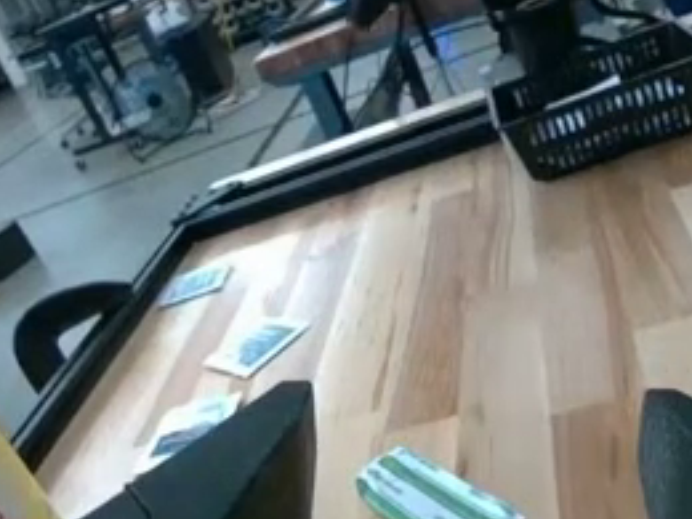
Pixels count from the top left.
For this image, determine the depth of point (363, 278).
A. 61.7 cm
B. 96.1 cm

A.

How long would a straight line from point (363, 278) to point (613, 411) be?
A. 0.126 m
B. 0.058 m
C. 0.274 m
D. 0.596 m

C.

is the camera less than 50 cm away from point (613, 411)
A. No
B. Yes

B.

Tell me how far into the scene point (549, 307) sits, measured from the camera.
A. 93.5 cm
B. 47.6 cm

B.

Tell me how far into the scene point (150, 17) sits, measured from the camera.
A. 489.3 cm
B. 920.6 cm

A.

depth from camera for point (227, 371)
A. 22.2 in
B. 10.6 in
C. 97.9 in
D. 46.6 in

A.

